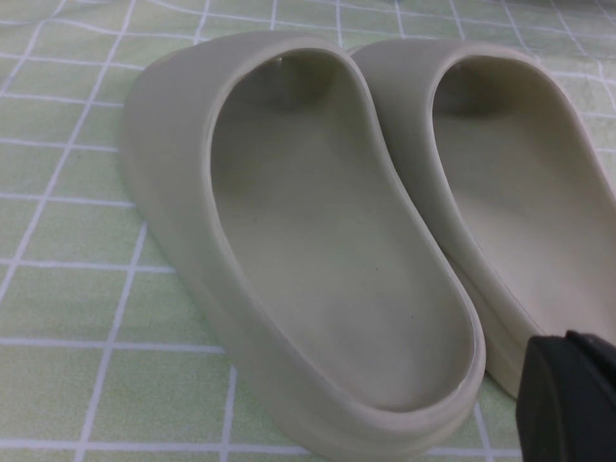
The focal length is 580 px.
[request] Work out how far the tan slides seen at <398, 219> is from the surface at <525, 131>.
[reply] Around 10.4 cm, point to point.
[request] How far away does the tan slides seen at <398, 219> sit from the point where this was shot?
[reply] 24.4 cm.
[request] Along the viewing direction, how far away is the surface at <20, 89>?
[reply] Looks like 33.3 cm.
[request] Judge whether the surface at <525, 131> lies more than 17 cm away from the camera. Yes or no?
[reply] yes
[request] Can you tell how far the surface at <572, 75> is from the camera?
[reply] About 41.1 cm.
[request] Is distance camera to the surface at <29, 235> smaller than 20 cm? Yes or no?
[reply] no
